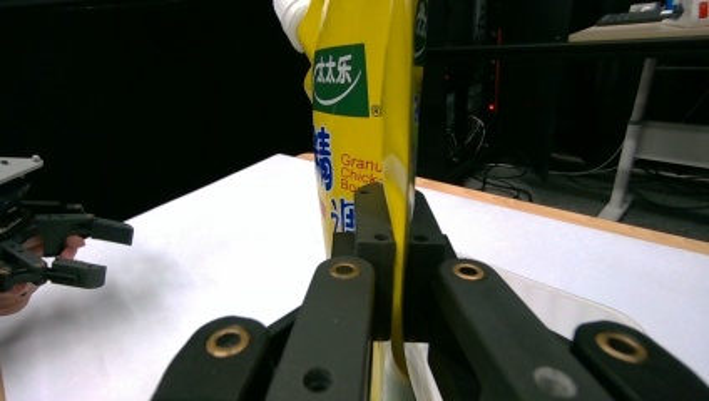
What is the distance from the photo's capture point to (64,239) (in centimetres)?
37.1

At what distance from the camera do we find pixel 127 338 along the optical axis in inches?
14.20

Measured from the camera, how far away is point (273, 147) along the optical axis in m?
1.331

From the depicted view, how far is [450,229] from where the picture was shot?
0.435 meters

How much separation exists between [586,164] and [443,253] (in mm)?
1911

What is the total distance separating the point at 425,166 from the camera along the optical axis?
1.671 meters

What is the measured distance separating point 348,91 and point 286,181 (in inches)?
20.87

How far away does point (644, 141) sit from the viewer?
130.5cm

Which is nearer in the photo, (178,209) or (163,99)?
(178,209)

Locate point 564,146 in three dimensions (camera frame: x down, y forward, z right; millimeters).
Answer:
(-257, 1673, 980)

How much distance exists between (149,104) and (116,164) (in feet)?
0.652

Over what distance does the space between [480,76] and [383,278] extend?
6.620 ft

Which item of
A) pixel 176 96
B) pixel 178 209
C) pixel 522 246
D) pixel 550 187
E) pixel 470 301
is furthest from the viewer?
pixel 550 187

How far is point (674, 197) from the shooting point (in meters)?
1.518

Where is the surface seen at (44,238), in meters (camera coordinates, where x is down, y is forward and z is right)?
(0.037, 0.359, -0.308)

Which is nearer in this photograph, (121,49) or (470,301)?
(470,301)

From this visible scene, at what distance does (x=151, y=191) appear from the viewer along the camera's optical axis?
110.5 cm
